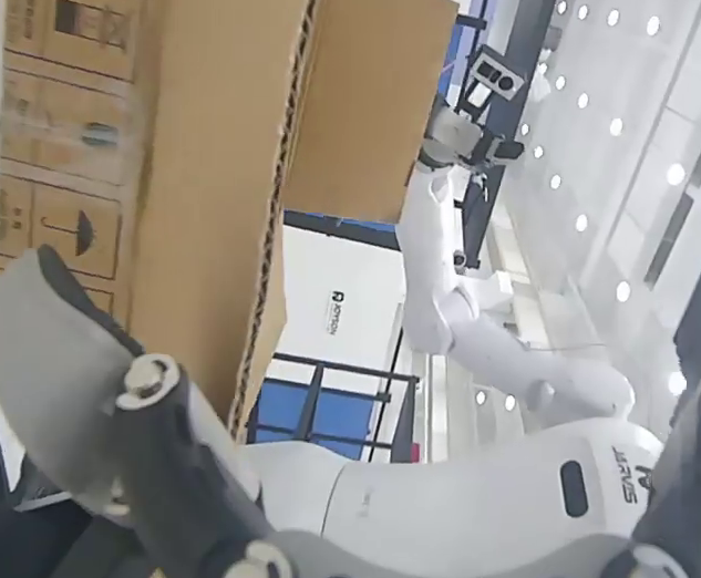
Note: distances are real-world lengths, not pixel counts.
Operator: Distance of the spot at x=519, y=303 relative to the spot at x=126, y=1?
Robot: 562.0 cm
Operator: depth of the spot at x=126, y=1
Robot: 19.1 cm
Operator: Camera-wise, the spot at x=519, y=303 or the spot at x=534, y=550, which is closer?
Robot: the spot at x=534, y=550
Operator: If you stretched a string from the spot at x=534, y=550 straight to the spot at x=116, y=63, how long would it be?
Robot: 52.6 cm
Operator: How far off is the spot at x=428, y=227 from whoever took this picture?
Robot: 72.6 cm
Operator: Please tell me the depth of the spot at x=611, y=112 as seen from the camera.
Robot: 515.0 cm
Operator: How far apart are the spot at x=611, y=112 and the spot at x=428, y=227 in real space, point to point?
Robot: 546.6 cm
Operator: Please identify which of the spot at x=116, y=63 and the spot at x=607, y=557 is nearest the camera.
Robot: the spot at x=607, y=557
